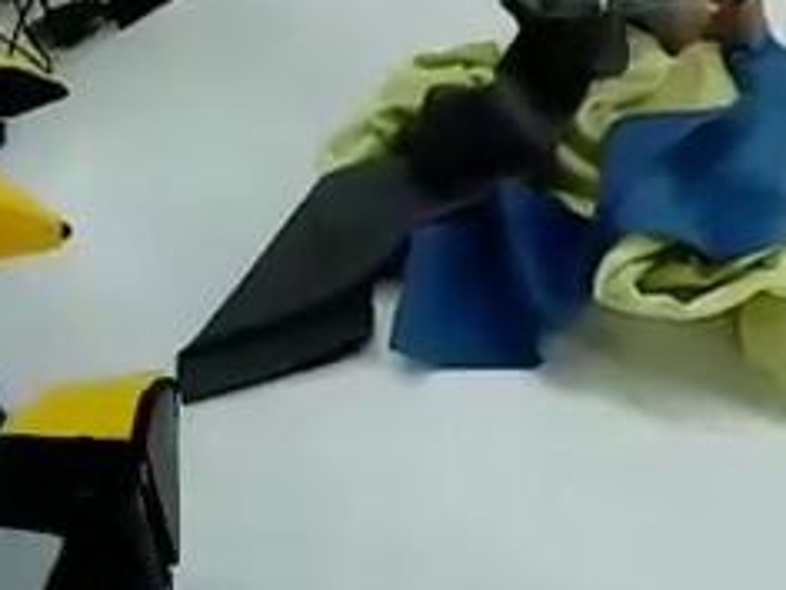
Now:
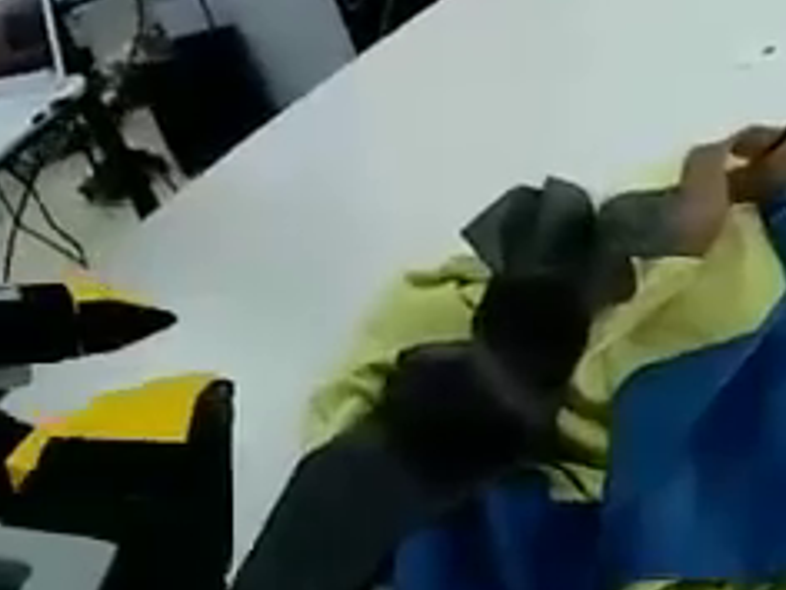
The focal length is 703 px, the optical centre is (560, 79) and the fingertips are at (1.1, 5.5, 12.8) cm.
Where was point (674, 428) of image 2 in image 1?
[655, 147]
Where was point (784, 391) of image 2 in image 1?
[737, 149]
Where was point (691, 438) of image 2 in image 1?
[668, 155]
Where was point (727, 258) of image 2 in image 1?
[692, 73]
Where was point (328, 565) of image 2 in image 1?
[335, 263]
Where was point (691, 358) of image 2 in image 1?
[666, 115]
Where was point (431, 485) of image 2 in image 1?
[443, 193]
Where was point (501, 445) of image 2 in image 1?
[512, 159]
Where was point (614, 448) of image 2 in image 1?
[604, 165]
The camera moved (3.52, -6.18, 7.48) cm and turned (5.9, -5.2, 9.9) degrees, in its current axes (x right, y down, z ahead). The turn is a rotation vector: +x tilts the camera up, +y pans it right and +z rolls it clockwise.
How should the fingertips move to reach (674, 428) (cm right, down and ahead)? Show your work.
In image 1: (655, 147)
Lens distortion: too large to triangulate
Estimated depth ≈ 19.6 cm
Right of the camera ≈ 3.5 cm
Down from the camera ≈ 10.8 cm
Offset = (right, down, depth) - fingertips = (3.5, 10.8, 19.6) - (1.1, 5.5, 12.8) = (2.4, 5.3, 6.8) cm
Between the fingers? no
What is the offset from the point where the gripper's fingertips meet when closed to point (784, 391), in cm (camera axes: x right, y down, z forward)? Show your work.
In image 1: (737, 149)
Lens distortion: too large to triangulate
Estimated depth ≈ 21.4 cm
Right of the camera ≈ 7.6 cm
Down from the camera ≈ 10.6 cm
Offset = (right, down, depth) - fingertips = (7.6, 10.6, 21.4) - (1.1, 5.5, 12.8) = (6.5, 5.1, 8.6) cm
Between the fingers? no
